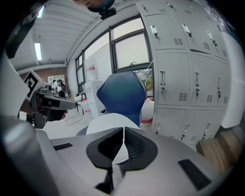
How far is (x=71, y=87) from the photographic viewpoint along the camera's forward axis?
2813mm

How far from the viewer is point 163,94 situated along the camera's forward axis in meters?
0.422

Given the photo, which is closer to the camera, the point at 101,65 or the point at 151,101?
the point at 151,101

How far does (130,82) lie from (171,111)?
444 mm

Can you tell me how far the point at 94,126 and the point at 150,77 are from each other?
4.233 feet

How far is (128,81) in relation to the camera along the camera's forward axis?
1.559 feet

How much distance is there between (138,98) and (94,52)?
2.376 metres

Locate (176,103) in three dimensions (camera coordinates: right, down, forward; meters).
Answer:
(0.435, 0.039, 0.383)

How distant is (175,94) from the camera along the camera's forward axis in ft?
1.225

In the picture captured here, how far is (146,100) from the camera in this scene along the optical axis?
729 mm

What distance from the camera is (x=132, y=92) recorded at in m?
0.452

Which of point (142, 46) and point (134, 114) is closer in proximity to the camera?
point (134, 114)

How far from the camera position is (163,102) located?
1.427ft

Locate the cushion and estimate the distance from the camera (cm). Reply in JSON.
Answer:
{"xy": [107, 120], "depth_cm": 47.2}

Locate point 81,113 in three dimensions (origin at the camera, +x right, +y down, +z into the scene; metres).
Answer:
(-1.398, 0.490, 1.666)

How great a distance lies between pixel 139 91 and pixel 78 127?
4.659ft

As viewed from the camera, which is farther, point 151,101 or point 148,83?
point 148,83

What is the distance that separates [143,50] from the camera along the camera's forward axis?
99.6 cm
